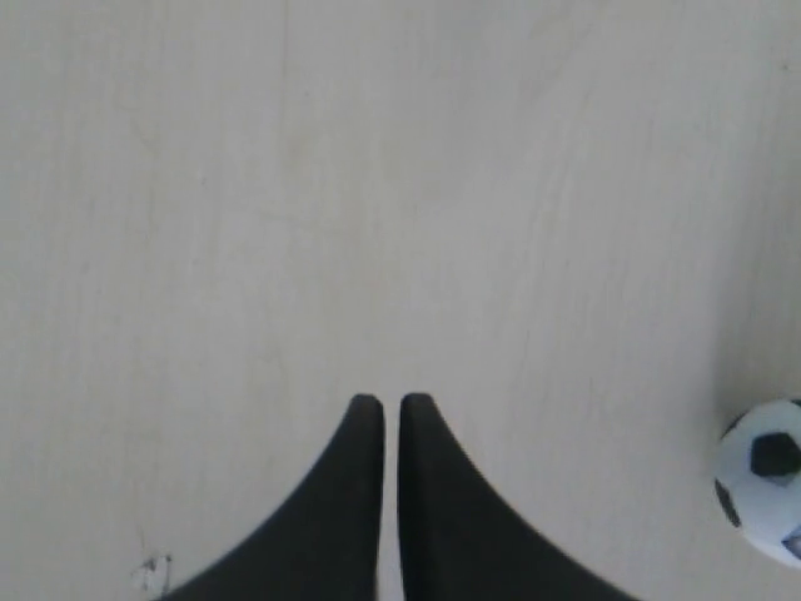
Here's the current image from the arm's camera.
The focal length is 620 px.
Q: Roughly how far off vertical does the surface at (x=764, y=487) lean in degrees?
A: 32
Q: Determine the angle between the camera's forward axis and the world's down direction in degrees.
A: 5
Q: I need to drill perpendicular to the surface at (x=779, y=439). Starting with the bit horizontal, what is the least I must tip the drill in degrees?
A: 27
